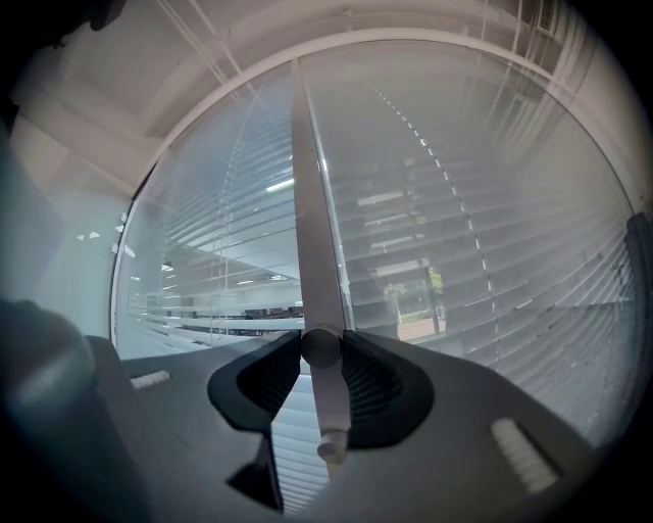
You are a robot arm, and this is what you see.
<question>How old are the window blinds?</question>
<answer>Can't tell from the photo.</answer>
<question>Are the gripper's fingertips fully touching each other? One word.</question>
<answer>No</answer>
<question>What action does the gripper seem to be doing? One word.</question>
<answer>Grasping</answer>
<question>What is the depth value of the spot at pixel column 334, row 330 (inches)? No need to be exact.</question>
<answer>4 inches.</answer>
